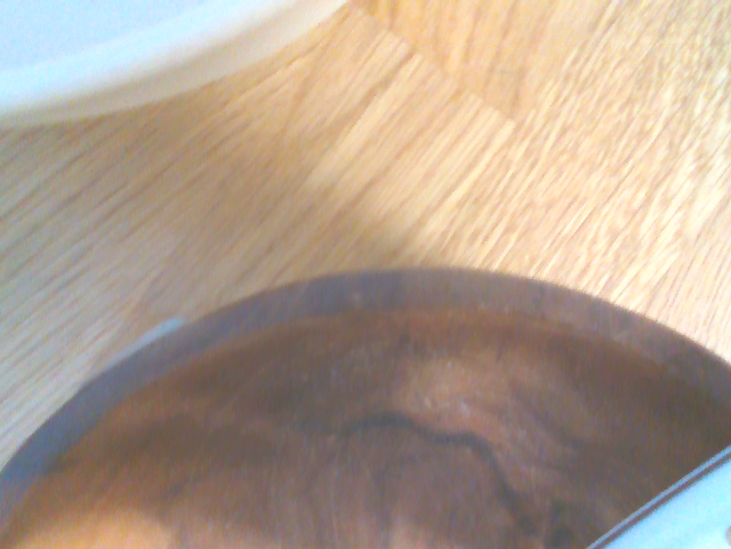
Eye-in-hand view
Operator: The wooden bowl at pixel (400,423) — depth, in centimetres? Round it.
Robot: 15 centimetres
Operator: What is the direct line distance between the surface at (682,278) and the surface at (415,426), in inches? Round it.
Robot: 3 inches
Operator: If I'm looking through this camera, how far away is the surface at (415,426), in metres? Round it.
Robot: 0.15 metres
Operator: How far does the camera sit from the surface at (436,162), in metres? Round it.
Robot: 0.17 metres
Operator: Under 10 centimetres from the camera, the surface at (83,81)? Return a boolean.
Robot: True
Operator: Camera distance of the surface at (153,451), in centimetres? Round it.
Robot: 14 centimetres
